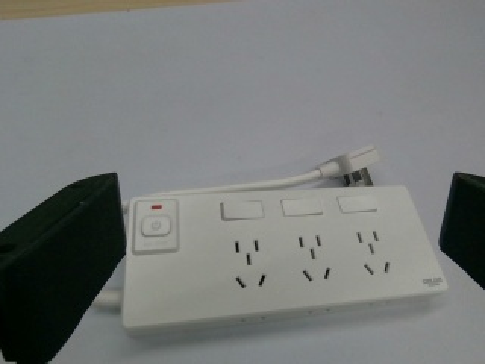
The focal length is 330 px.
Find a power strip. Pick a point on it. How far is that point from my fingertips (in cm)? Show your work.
Where the fingertips would meet: at (290, 188), depth ~ 11.2 cm
Power strip: at (243, 257), depth ~ 21.6 cm
Forward = object depth - fingertip depth = 21.6 - 11.2 = 10.4 cm
Right of the fingertips ~ -2.1 cm
Down from the fingertips ~ 4.7 cm
Distance = sqrt(forward**2 + right**2 + down**2) = sqrt(10.4**2 + (-2.1)**2 + 4.7**2) = 11.6 cm
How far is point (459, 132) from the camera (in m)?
0.347
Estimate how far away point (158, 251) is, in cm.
20.8
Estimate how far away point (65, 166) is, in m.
0.261
